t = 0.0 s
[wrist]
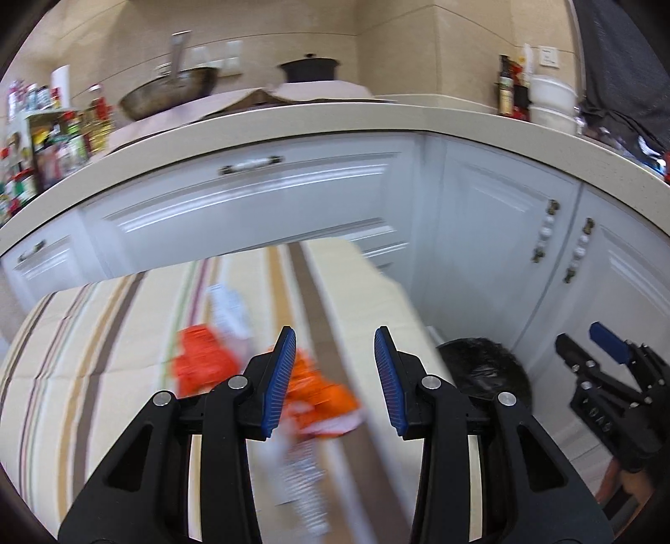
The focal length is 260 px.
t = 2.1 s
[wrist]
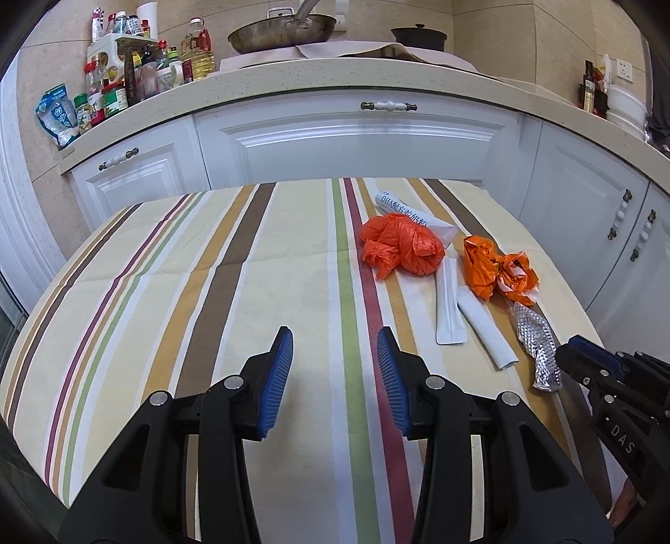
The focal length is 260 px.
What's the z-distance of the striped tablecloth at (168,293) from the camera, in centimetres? 22.7 cm.
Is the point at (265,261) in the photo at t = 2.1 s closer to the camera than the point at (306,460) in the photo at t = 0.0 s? Nope.
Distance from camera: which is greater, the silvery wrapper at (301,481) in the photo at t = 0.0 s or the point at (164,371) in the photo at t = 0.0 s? The point at (164,371) in the photo at t = 0.0 s.
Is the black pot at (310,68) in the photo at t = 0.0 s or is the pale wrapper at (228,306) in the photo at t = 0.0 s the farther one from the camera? The black pot.
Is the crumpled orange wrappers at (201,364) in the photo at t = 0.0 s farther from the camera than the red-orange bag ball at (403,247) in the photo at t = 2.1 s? Nope.
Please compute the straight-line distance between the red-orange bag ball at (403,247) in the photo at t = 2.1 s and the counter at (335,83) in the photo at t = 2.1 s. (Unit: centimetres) 37.2 cm.
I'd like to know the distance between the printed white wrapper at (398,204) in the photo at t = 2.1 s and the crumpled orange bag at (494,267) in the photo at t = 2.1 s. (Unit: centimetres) 13.0 cm.
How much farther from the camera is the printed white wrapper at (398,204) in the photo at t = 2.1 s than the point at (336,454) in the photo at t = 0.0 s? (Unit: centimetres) 12.5 cm.
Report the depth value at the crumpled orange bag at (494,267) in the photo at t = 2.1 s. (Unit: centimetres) 19.2 cm.
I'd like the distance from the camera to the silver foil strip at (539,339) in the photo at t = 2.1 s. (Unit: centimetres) 14.8 cm.
